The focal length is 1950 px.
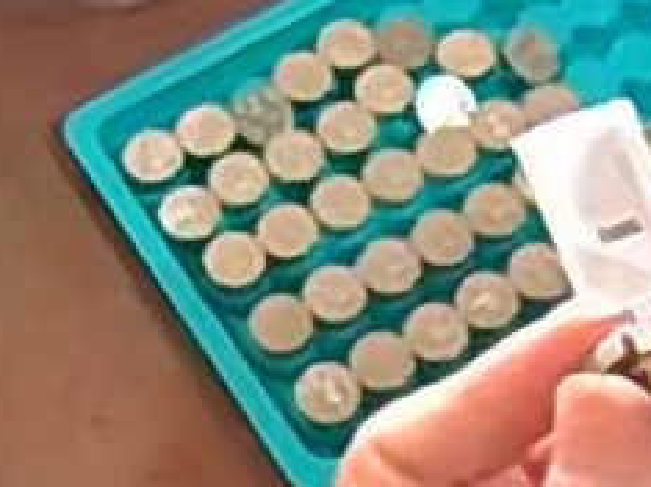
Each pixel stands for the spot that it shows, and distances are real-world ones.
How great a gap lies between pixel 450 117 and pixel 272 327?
0.06 metres

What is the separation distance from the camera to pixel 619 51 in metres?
0.39

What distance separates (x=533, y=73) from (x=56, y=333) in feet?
0.34

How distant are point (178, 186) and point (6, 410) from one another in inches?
2.10

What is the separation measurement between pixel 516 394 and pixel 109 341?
0.376ft

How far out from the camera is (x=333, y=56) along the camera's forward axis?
38.4 cm

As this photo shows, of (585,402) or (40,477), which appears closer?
(585,402)

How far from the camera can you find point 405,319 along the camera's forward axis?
0.35 metres

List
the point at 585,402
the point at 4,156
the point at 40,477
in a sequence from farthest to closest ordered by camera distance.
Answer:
the point at 4,156
the point at 40,477
the point at 585,402

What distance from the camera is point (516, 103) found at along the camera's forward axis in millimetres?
378

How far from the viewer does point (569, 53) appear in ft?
1.28

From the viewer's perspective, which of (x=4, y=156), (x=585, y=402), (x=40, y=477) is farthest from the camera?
(x=4, y=156)

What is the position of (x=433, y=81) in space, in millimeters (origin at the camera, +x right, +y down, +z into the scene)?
(21, -32, 382)

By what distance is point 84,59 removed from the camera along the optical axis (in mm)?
396

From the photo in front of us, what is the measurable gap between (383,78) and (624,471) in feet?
0.47

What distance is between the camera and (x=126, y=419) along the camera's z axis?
354mm

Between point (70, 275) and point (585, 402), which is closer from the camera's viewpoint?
point (585, 402)

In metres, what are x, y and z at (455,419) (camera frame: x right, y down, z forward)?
(0.018, 0.025, 0.275)

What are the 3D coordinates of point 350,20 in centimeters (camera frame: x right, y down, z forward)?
(0.5, -4.5, 39.0)

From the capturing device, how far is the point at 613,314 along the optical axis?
0.865 ft

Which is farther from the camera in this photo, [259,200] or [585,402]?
[259,200]

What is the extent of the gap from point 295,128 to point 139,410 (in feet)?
0.21

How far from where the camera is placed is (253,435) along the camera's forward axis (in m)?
0.35
